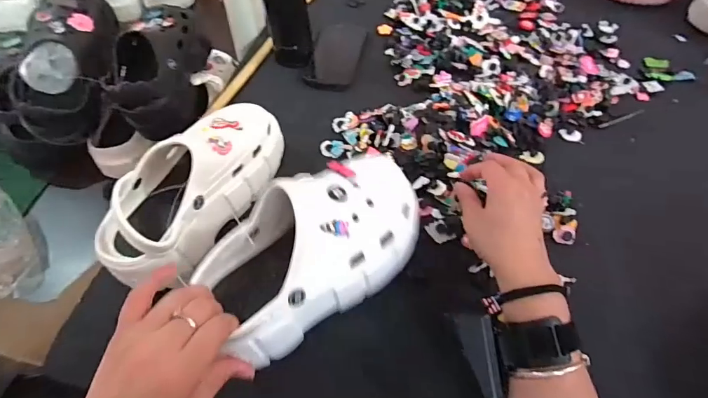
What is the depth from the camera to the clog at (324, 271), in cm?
38.1
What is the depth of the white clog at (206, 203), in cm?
47.4
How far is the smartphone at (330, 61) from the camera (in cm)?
69.4
